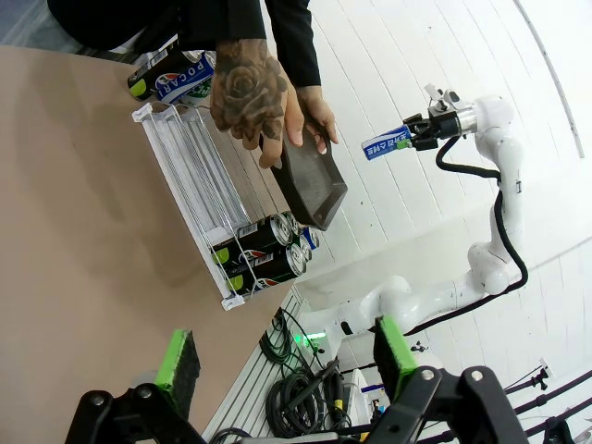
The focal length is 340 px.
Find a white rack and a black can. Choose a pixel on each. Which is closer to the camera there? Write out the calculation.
White rack: at (194, 170), depth ~ 61.4 cm
Black can: at (265, 236), depth ~ 52.2 cm
Compare the depths: 52.2 < 61.4
Answer: black can
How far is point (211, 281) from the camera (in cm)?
55.4
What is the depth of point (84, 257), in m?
0.340
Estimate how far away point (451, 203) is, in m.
1.980
